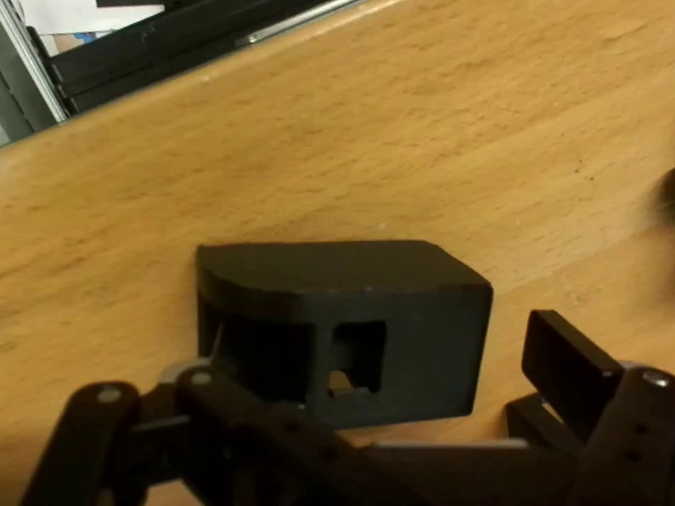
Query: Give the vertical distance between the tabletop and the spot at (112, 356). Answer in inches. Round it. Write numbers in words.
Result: Zero inches
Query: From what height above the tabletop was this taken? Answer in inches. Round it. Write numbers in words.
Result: Six inches
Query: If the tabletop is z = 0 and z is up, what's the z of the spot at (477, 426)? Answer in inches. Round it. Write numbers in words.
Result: Zero inches
